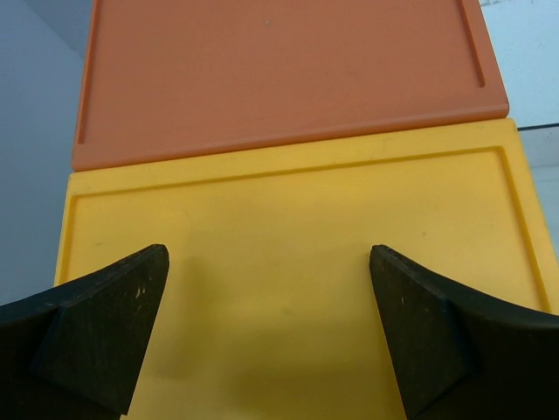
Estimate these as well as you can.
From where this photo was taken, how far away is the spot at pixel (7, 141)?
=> ~31.7cm
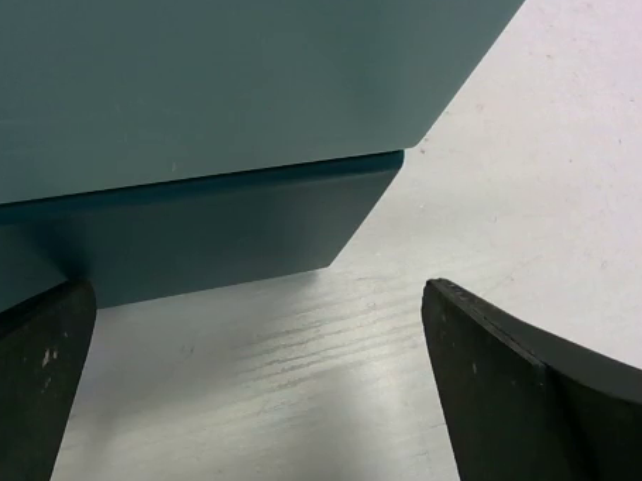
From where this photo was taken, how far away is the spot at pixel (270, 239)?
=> ~15.0cm
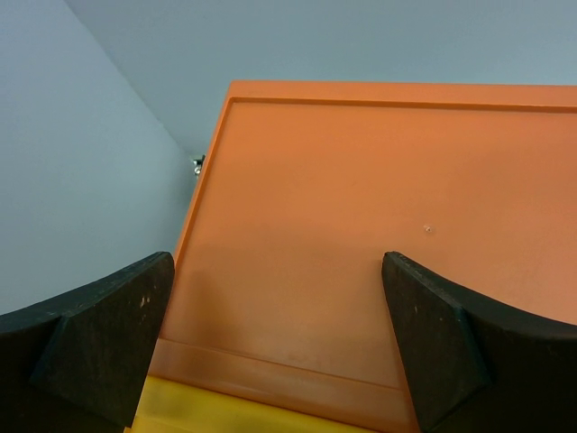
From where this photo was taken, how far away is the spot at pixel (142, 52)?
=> ~34.9cm
